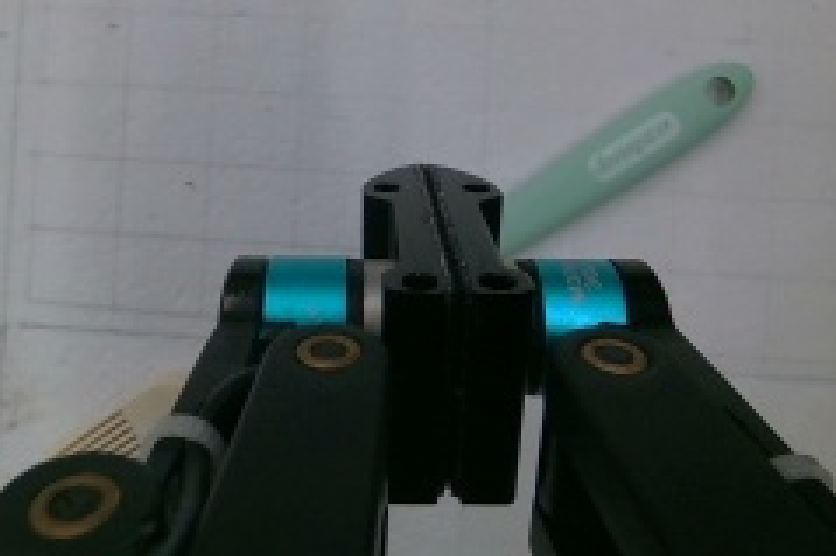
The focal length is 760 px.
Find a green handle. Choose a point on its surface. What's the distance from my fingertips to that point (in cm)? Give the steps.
Where the fingertips would meet: pixel (415, 245), depth ≈ 11.4 cm
Green handle: pixel (687, 110), depth ≈ 19.0 cm
Forward = object depth − fingertip depth = 19.0 − 11.4 = 7.6 cm
Right of the fingertips ≈ 7.5 cm
Down from the fingertips ≈ -2.9 cm
Total distance = √(forward² + right² + down²) = √(7.6² + 7.5² + (-2.9)²) = 11.1 cm
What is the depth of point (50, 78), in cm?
20.4
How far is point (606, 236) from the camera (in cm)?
19.1
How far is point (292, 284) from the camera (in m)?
0.074
